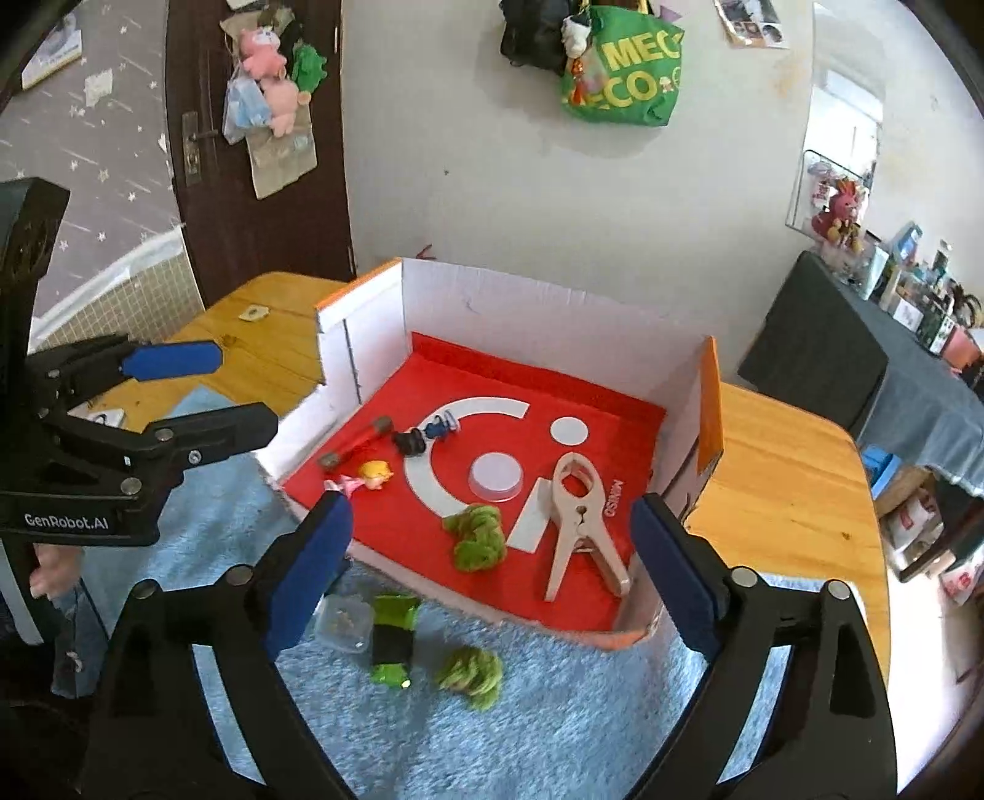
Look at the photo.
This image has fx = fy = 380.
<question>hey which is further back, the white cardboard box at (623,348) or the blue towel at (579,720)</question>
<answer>The white cardboard box</answer>
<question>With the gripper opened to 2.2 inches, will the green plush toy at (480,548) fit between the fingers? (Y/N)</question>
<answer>Y</answer>
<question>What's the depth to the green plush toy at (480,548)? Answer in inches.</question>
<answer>Approximately 8.2 inches</answer>
